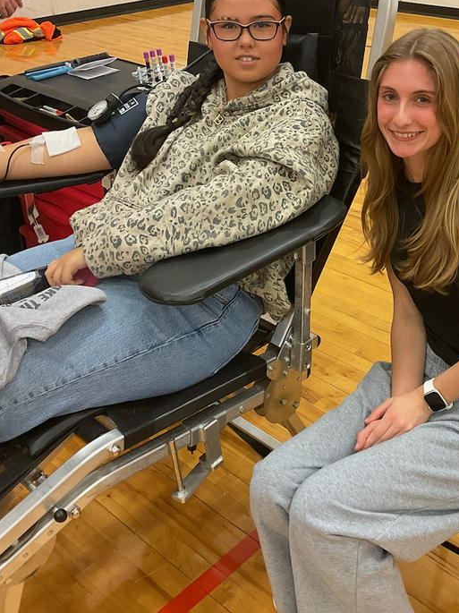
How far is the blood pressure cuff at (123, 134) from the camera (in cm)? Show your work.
Edges: (148, 91), (109, 164)
Actual size ≈ 17.0 cm
Apparent size = √((148 - 109)² + (164 - 91)²) = 83 px
Focal length ≈ 770 px
Depth = focal length · actual size / apparent size = 770 · 17.0 / 83 = 157.7 cm
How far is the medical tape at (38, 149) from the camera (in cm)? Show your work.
Edges: (38, 134), (38, 164)
Actual size ≈ 5.8 cm
Apparent size = 164 - 134 = 30 px
Depth = focal length · actual size / apparent size = 770 · 5.8 / 30 = 148.9 cm
